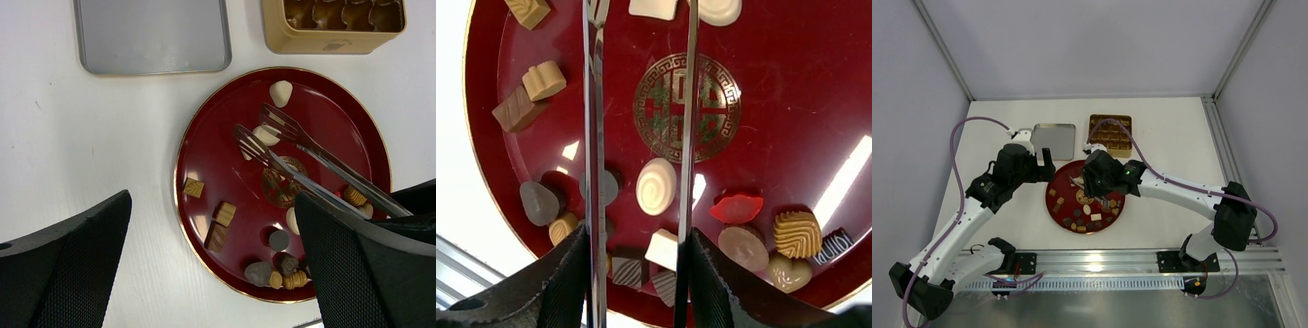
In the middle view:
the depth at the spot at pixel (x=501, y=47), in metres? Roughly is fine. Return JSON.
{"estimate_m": 0.27}
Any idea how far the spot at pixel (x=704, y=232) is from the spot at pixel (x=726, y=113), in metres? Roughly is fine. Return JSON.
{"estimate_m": 0.08}
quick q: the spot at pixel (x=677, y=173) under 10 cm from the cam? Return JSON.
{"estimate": false}
